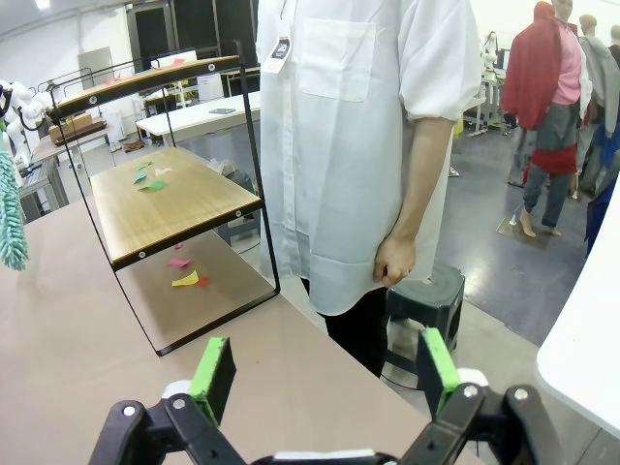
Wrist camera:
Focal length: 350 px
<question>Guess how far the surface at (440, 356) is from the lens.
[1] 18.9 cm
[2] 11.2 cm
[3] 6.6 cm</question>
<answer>2</answer>
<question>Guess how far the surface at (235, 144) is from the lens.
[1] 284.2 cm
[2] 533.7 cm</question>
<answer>1</answer>
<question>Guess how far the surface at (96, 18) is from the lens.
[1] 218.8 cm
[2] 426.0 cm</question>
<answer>2</answer>
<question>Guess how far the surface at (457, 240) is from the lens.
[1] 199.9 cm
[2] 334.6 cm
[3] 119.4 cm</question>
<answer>1</answer>
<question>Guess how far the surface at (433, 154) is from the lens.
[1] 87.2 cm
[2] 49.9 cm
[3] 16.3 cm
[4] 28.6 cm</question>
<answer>2</answer>
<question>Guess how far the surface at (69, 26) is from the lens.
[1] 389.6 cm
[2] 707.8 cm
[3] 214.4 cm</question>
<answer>1</answer>
